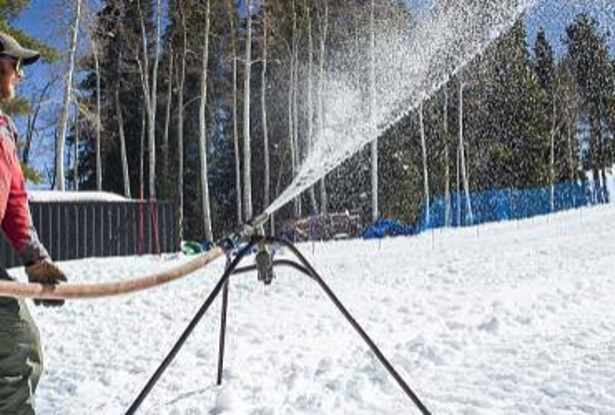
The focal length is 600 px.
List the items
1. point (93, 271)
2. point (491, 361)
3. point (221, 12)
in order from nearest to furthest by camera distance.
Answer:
point (491, 361) → point (93, 271) → point (221, 12)

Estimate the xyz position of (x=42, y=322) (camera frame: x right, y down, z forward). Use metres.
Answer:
(-3.63, 1.59, 7.80)

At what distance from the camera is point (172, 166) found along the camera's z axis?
3352 centimetres

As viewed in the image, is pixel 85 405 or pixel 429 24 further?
pixel 429 24

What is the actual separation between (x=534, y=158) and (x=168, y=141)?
77.0ft

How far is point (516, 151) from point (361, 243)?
24382 millimetres

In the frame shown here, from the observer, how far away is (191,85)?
3406 cm

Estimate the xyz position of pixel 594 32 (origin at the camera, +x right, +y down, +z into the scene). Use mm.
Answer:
(14975, -9263, 33804)

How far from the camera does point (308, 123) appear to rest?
33.8 m

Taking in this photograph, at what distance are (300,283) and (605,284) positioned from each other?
4.35 metres

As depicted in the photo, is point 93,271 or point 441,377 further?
point 93,271

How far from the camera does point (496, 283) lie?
9774 millimetres

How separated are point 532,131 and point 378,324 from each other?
36.0m

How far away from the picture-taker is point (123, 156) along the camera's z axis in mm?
29162

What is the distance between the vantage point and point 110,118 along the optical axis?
3234 centimetres

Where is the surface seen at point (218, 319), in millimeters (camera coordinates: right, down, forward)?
(-1078, 1355, 7128)

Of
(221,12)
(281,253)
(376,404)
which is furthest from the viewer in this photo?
(221,12)

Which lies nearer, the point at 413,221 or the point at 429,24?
the point at 429,24

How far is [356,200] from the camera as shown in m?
31.9

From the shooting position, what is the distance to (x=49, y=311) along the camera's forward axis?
8.61m

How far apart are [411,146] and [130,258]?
830 inches

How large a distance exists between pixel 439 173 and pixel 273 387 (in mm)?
32020

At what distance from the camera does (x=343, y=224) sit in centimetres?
2727
